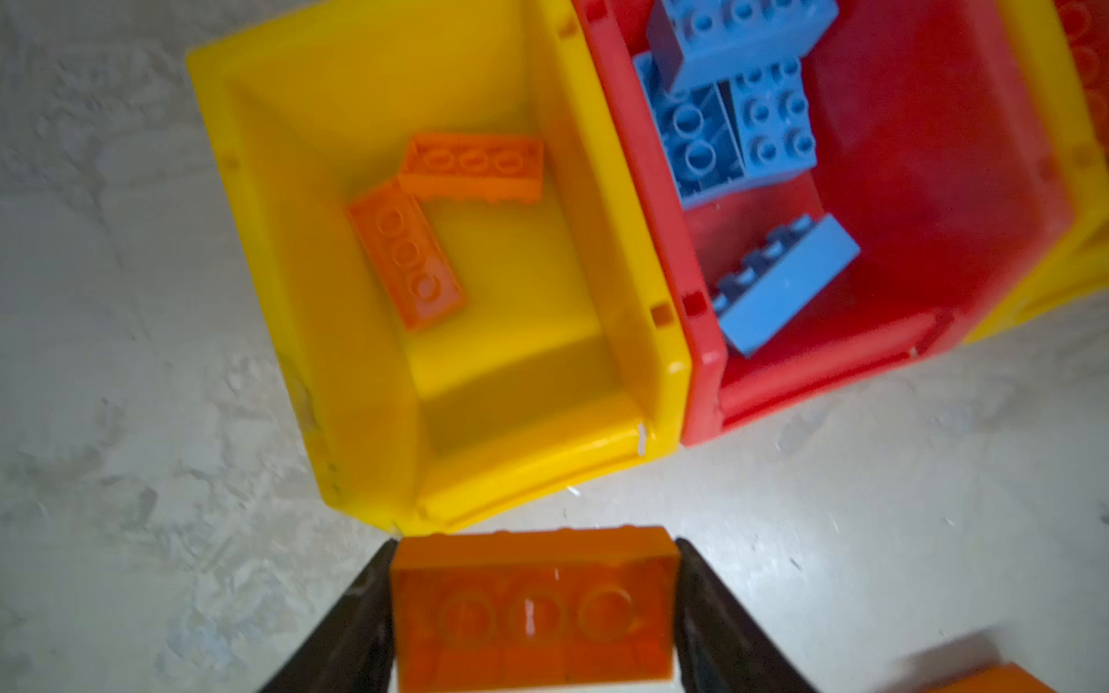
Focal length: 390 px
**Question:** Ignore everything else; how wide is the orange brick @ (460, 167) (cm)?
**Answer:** 2.9 cm

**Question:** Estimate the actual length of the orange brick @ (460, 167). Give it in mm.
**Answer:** 64 mm

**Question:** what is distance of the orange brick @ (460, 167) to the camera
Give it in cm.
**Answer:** 18.0 cm

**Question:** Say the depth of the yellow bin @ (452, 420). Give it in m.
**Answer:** 0.196 m

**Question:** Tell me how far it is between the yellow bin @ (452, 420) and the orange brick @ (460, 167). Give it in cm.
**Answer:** 11.4 cm

